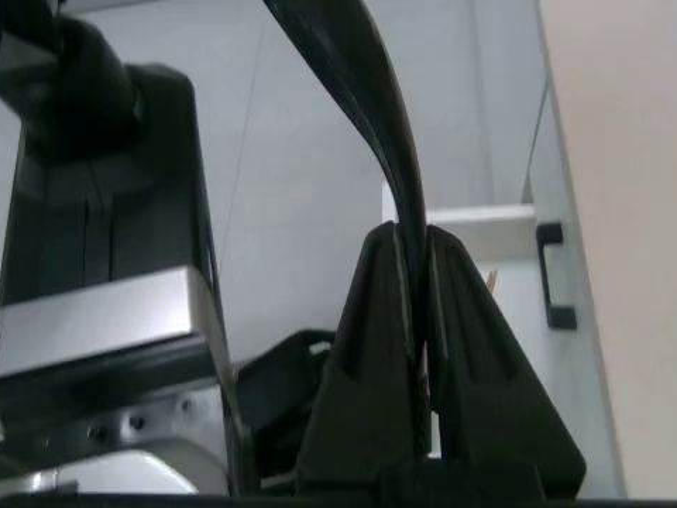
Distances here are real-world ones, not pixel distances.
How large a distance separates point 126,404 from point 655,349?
0.332m

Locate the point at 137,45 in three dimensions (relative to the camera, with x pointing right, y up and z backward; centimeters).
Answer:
(-78.9, 82.4, -187.3)

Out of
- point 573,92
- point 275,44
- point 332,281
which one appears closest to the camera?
point 573,92

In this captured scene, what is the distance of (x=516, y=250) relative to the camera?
636 millimetres

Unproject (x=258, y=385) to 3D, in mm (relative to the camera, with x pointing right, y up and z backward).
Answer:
(-143, -241, -854)

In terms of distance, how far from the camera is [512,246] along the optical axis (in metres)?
0.627

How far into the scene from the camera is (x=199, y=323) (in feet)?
1.057

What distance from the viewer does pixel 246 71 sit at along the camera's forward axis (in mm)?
1617

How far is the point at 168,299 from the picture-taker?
1.080 ft

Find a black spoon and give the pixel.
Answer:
(353, 71)

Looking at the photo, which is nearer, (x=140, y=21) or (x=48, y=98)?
(x=48, y=98)

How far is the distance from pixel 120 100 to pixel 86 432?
0.245 metres

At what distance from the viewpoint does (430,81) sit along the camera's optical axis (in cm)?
127.0

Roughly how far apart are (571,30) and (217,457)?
1.272 feet

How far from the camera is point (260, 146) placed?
1.465m

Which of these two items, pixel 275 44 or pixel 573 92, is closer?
pixel 573 92

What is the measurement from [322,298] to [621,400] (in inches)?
38.60

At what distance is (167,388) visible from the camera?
326mm
